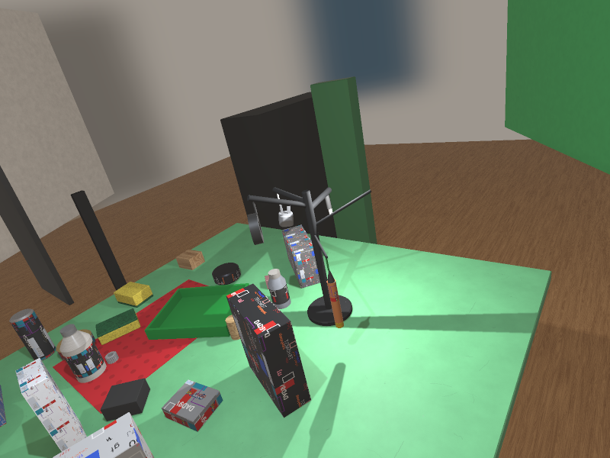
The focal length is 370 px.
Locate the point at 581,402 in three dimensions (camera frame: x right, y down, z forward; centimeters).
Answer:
(97.8, 61.4, 131.6)

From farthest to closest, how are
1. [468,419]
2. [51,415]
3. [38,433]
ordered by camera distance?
[38,433]
[51,415]
[468,419]

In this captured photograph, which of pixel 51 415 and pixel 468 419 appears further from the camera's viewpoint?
pixel 51 415

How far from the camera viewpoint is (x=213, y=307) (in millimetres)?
1034

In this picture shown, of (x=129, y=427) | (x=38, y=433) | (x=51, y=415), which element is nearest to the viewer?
(x=129, y=427)

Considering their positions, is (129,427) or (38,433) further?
(38,433)

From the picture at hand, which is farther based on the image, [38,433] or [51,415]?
[38,433]

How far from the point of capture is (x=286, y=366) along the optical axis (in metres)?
0.639

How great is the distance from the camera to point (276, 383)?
2.093ft

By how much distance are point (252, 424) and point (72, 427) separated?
12.72 inches

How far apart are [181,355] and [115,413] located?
18.1cm

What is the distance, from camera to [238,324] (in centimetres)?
72.4

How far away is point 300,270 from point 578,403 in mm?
1139

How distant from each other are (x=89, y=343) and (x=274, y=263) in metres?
0.551

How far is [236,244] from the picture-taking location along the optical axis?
140.0cm

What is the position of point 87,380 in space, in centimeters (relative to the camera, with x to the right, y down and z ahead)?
(-50.1, 34.8, 85.6)

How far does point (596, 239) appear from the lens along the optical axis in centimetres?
219.5

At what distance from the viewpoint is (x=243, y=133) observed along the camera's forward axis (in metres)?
2.093

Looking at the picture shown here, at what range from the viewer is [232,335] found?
0.890 m

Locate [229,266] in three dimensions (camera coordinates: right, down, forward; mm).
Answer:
(-239, 119, 1171)

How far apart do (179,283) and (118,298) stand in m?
0.183

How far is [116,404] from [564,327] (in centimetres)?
176.7

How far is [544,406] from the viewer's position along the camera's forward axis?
1.330m
